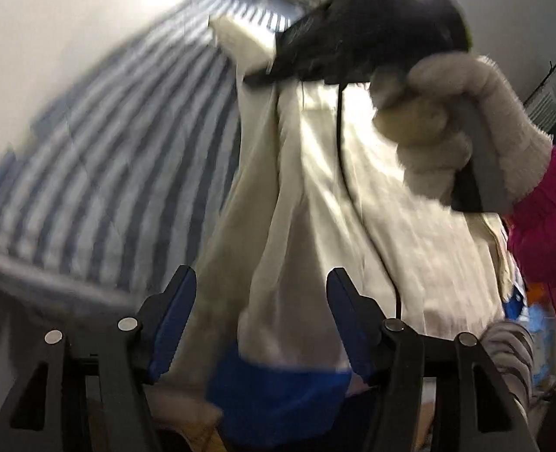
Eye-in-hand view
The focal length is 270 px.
point (352, 172) depth from viewpoint (cm):
31.6
estimated depth of point (199, 147) (cm):
23.1
measured depth of point (41, 111) (cm):
17.6
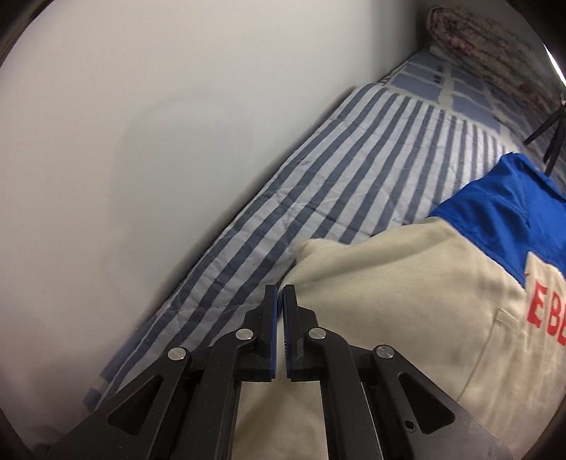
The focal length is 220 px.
point (361, 406) depth from viewpoint (cm):
4.5
estimated depth of point (263, 104) (cm):
26.8
measured depth of point (129, 336) (cm):
21.1
